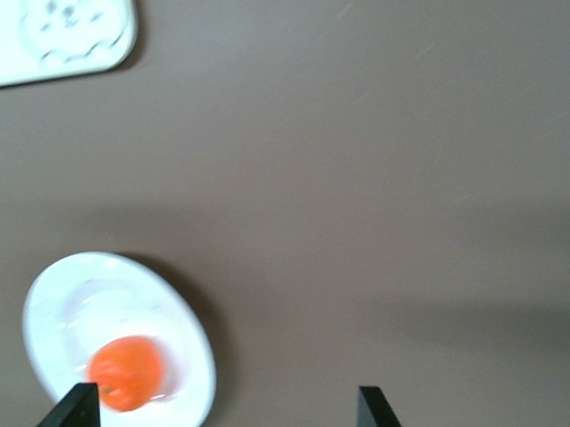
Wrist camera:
Between the surface at (107,296) and the surface at (413,150), the one that lies farther from the camera is the surface at (107,296).
The surface at (417,315) appears at a camera distance of 37.2 centimetres.
Looking at the surface at (181,360) and the surface at (292,215), the one further back is the surface at (181,360).
Checking the surface at (532,31) against the surface at (296,73), the farther from the camera turns out to be the surface at (296,73).
